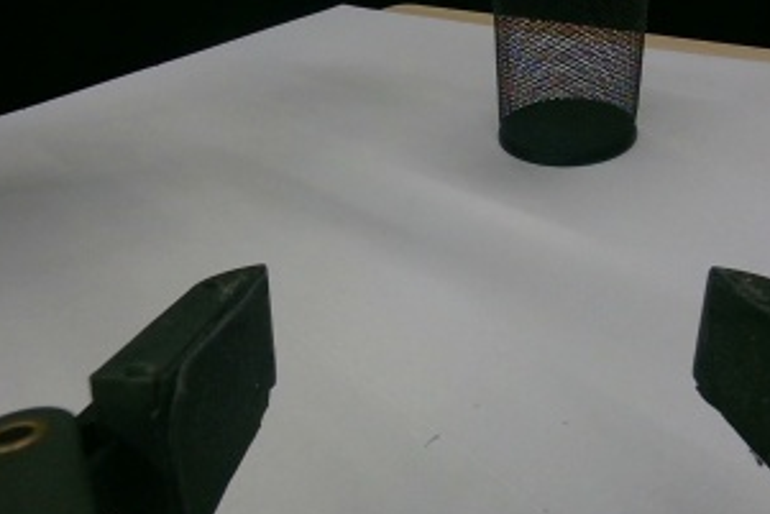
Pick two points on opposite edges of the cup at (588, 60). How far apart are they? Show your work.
Real size ≈ 7.5 cm
Edge pixels: (497, 60), (640, 60)
Size in the image = 640 − 497 = 143 px
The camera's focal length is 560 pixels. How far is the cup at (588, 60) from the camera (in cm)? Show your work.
Distance from the camera = focal length × real size ÷ size in the image = 560 × 7.5 ÷ 143 = 29.4 cm
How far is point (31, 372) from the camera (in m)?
0.23
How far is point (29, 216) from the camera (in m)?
0.34
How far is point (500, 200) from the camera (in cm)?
29.4
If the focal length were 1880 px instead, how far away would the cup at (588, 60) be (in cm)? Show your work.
Distance from the camera = focal length × real size ÷ size in the image = 1880 × 7.5 ÷ 143 = 98.6 cm
